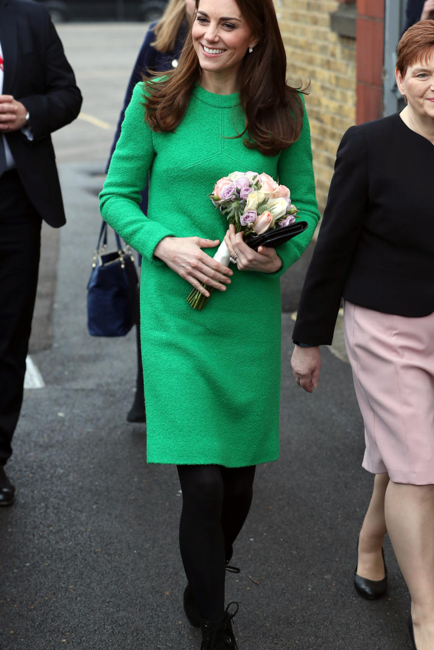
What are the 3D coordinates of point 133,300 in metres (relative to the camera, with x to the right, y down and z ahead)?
(-0.40, -0.12, 5.10)

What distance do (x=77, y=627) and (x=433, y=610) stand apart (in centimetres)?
122

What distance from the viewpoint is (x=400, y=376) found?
3.32m

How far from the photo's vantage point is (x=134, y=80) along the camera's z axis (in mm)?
4845

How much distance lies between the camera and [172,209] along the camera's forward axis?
3.27 m

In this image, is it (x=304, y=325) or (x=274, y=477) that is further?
(x=274, y=477)

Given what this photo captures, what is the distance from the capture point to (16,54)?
4495mm

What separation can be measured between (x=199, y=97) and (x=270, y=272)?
1.90 ft

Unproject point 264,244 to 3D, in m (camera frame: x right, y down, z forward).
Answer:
(0.14, -0.24, 3.13)

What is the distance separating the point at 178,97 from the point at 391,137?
2.20ft

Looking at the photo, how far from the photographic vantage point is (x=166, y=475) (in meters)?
4.96

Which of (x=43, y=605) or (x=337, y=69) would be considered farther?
(x=337, y=69)

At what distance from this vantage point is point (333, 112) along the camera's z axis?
9252mm

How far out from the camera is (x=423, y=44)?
10.4 ft

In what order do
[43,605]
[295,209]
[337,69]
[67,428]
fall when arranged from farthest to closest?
[337,69]
[67,428]
[43,605]
[295,209]

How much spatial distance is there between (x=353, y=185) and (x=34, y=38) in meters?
1.92

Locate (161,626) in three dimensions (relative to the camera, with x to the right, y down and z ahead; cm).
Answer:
(-19, 105, 369)

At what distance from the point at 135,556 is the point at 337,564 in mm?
796

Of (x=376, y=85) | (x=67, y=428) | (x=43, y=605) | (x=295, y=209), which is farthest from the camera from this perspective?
(x=376, y=85)

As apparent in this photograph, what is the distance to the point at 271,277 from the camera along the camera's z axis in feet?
10.9

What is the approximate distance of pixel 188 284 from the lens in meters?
3.24

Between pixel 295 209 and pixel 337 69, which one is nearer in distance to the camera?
pixel 295 209

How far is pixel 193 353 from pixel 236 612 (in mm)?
843
